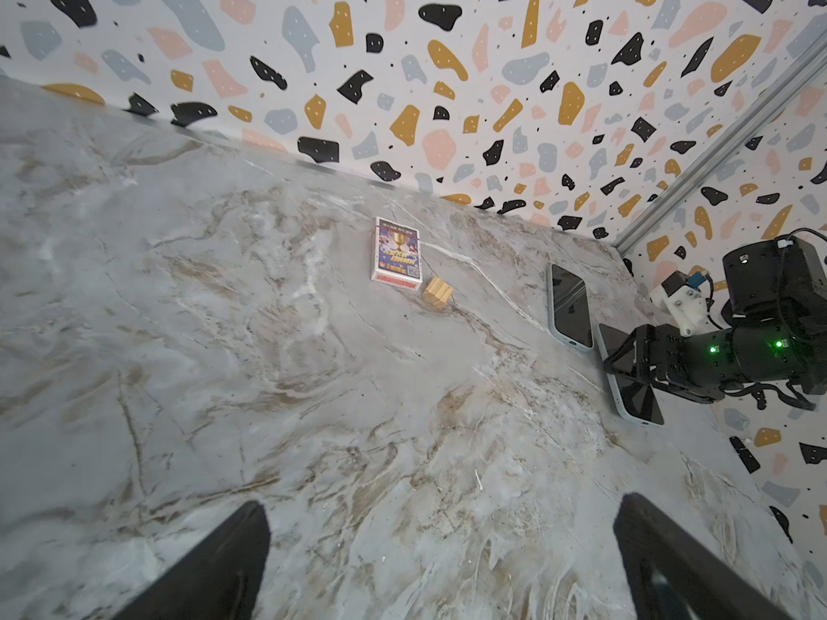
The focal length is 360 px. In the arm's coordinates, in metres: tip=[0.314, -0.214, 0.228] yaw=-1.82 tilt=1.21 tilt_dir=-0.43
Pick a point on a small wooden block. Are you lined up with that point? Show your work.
Small wooden block: at (439, 292)
Spot straight below the gripper: (297, 600)
Error right in the picture ≈ 0.097 m
Error up in the picture ≈ 0.286 m
Picture right, in the arm's axes = (cos(yaw), sin(yaw)) = (cos(-1.82), sin(-1.82)) = (-0.247, -0.969)
Picture up, in the arm's axes = (-sin(yaw), cos(yaw)) = (0.969, -0.247)
Move = error right × picture right + error up × picture up = 0.097 × (-0.247, -0.969) + 0.286 × (0.969, -0.247) = (0.253, -0.165) m
Goal = tip + move = (0.314, -0.214) + (0.253, -0.165) = (0.567, -0.379) m
Distance to move = √(0.253² + (-0.165)²) = 0.302 m
Lined up (within 0.02 m)? 0.302 ≥ 0.02, so no
